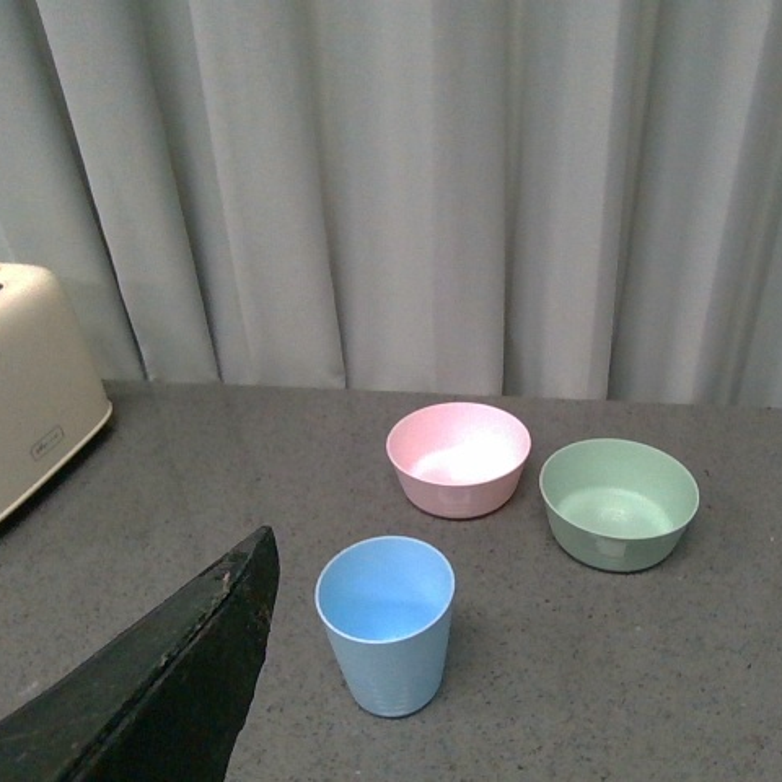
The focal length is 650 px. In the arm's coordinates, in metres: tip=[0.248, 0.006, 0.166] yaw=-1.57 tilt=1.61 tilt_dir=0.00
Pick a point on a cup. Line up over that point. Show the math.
Cup: at (385, 590)
Where the gripper would land: below the image
Offset right in the image ≈ -0.073 m
Offset up in the image ≈ 0.226 m
Image right, in the arm's axes = (cos(yaw), sin(yaw)) = (cos(-1.57), sin(-1.57)) = (0.001, -1.000)
Image up, in the arm's axes = (-sin(yaw), cos(yaw)) = (1.000, 0.001)
Move = offset right × image right + offset up × image up = -0.073 × (0.001, -1.000) + 0.226 × (1.000, 0.001) = (0.226, 0.073) m
New position = tip + move = (0.248, 0.006) + (0.226, 0.073) = (0.474, 0.079) m
Distance to move = √(0.226² + 0.073²) = 0.237 m
Lined up before the move (within 0.02 m)? 0.237 ≥ 0.02, so no
